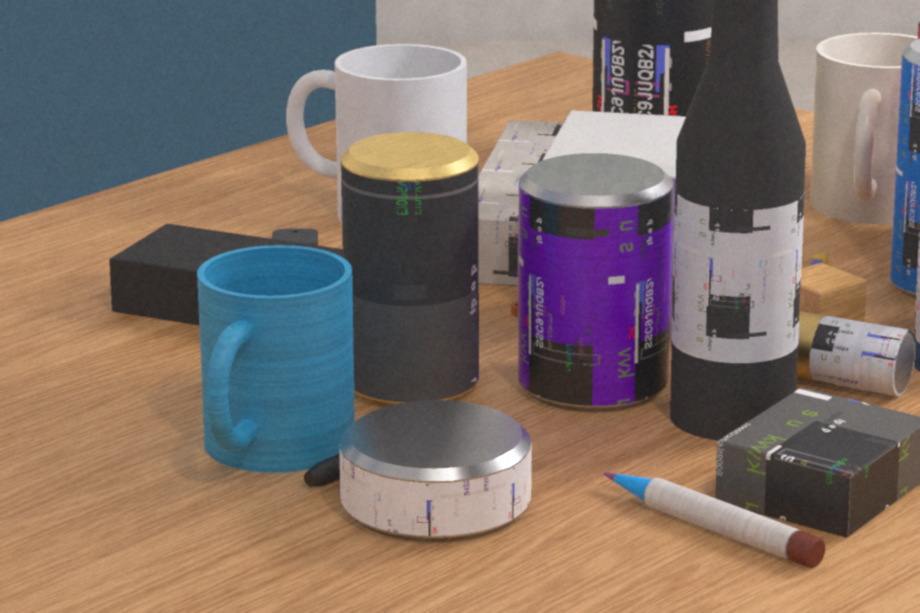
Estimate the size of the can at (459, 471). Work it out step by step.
True span ≈ 8.3 cm
Opposite edges: (340, 471), (530, 471)
Apparent span = 530 - 340 = 190 px
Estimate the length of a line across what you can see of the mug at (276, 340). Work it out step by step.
True span ≈ 11.1 cm
Opposite edges: (273, 245), (282, 472)
Apparent span = √((282 - 273)² + (472 - 245)²) = 227 px
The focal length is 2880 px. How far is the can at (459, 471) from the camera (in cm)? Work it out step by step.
Distance = focal length × true span / apparent span = 2880 × 8.3 / 190 = 125.8 cm
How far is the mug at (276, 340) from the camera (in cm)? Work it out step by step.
Distance = focal length × true span / apparent span = 2880 × 11.1 / 227 = 140.8 cm
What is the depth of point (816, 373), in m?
1.41
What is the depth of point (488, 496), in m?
1.25
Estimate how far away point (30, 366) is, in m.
1.45
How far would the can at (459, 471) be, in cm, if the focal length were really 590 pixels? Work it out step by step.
Distance = focal length × true span / apparent span = 590 × 8.3 / 190 = 25.8 cm
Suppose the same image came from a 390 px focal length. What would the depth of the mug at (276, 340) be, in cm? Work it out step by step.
Distance = focal length × true span / apparent span = 390 × 11.1 / 227 = 19.1 cm
